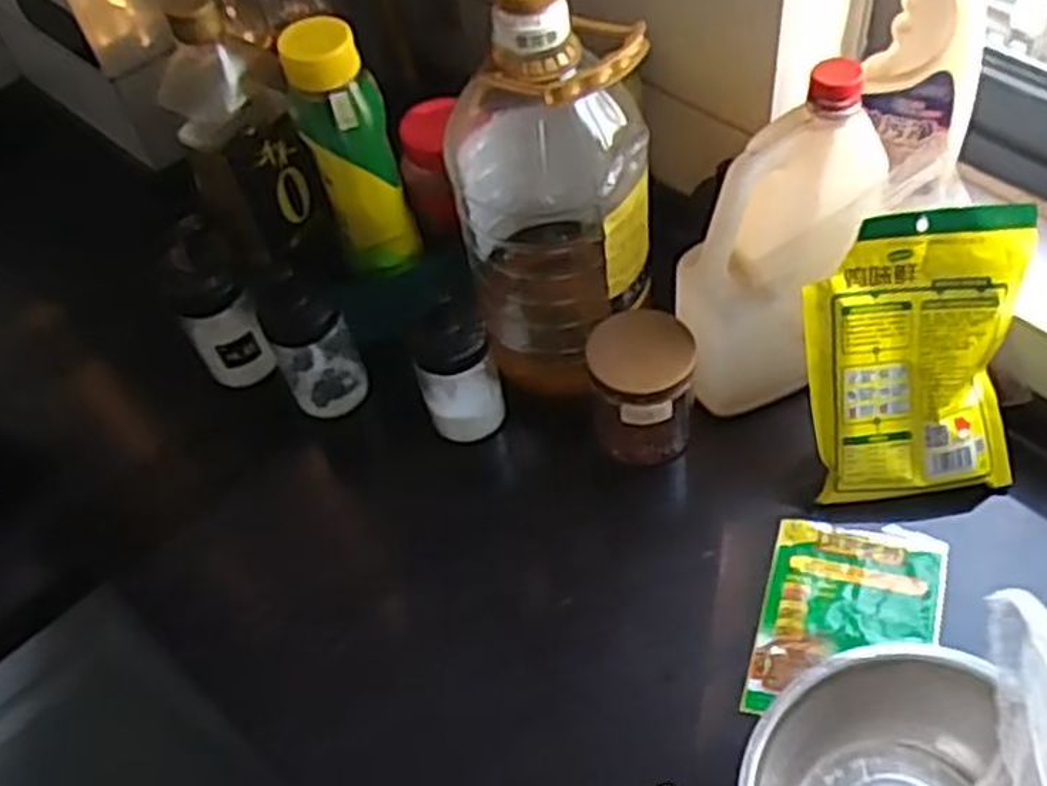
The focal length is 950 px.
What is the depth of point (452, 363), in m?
0.738
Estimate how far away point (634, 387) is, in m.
0.721
